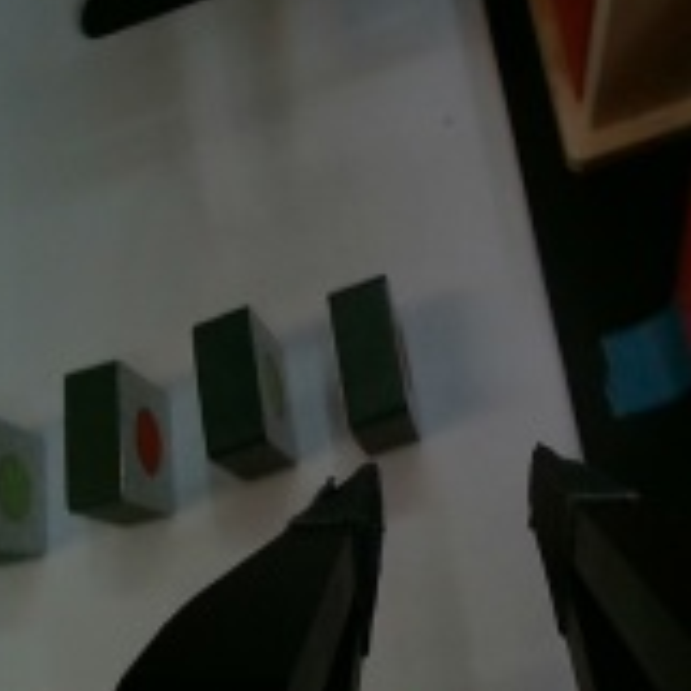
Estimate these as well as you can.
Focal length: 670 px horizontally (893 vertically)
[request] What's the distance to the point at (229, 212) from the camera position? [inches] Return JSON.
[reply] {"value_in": 11.0}
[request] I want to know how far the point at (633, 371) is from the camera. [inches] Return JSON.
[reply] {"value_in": 9.1}
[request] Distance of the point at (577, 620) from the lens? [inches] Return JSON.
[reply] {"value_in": 4.6}
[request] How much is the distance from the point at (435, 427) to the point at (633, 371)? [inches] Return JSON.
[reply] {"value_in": 2.9}
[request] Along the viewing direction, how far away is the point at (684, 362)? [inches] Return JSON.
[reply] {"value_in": 8.9}
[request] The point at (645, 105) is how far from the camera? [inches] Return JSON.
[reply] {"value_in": 9.4}
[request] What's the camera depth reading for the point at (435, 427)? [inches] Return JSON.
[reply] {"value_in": 9.5}
